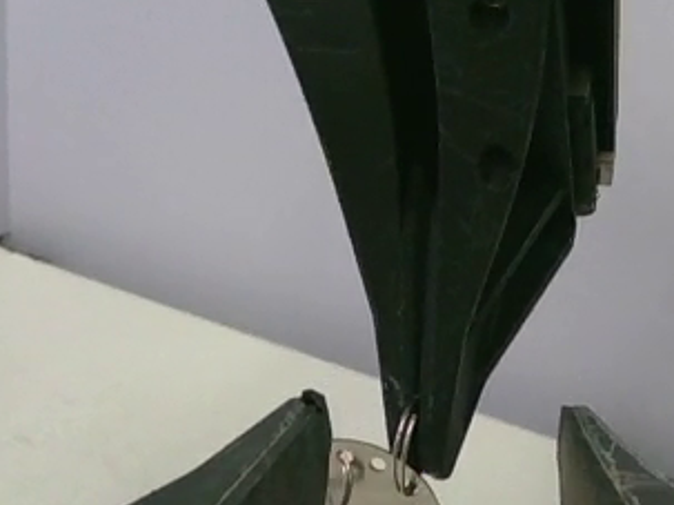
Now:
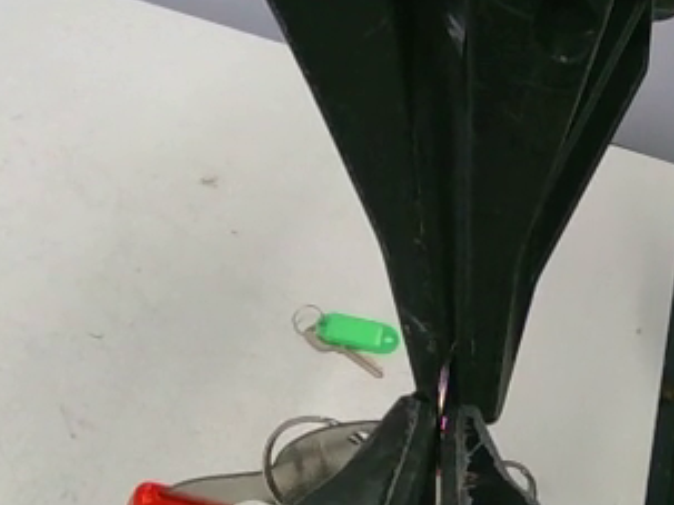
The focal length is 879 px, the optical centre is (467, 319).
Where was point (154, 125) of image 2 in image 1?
[184, 415]
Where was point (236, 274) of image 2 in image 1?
out of view
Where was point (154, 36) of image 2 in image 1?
[194, 342]
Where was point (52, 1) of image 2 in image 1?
[112, 309]
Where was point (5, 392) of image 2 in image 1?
out of view
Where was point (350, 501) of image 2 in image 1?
on the gripper
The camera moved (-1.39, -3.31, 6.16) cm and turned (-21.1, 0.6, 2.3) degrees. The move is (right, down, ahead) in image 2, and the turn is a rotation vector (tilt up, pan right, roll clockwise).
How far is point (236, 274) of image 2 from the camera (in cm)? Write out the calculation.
In image 1: out of view, so can't triangulate
Estimated depth ≈ 52.9 cm
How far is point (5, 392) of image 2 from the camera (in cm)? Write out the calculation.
In image 1: out of view, so can't triangulate
Estimated depth ≈ 44.5 cm
